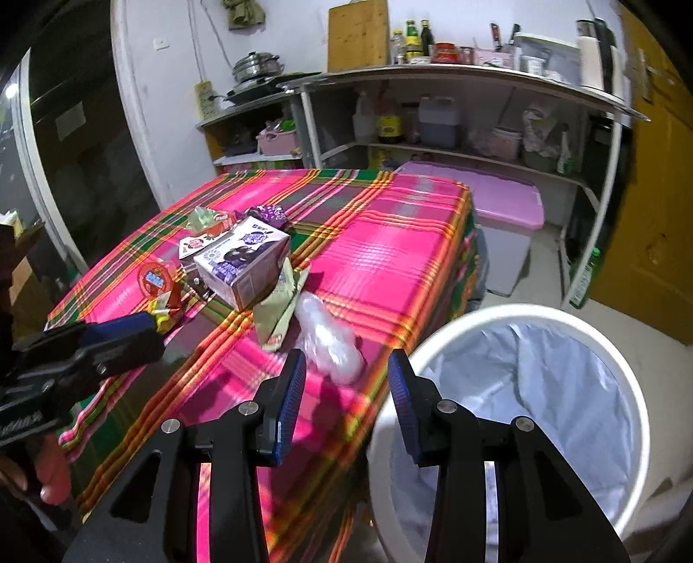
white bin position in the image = (520,312)
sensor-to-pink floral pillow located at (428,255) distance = no pink floral pillow in view
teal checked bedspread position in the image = not in this picture
